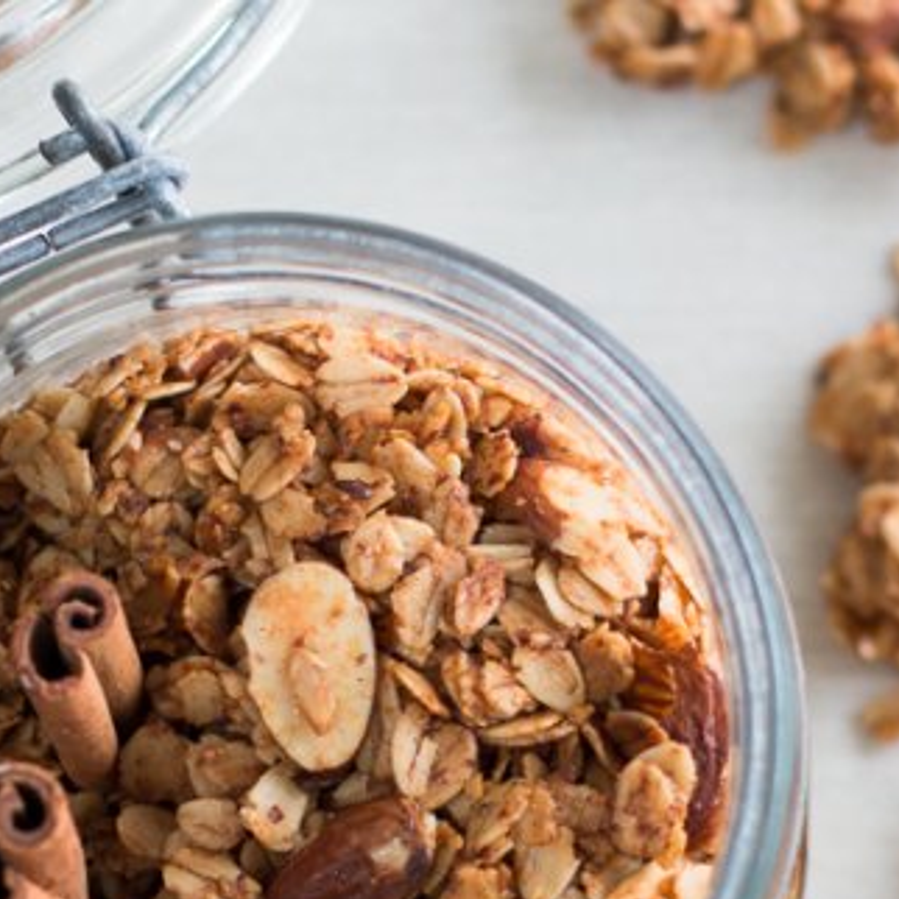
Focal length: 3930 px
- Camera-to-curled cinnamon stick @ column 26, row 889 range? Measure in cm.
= 38.1
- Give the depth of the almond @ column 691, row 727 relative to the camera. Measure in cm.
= 41.3
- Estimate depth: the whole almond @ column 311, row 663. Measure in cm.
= 40.9
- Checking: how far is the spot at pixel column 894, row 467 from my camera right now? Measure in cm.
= 50.9
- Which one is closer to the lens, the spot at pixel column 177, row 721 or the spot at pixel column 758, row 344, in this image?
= spot at pixel column 177, row 721
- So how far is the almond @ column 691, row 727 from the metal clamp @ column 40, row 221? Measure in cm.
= 9.0
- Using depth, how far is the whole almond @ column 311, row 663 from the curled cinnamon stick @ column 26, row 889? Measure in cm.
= 4.4
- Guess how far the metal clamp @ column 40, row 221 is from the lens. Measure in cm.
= 42.6
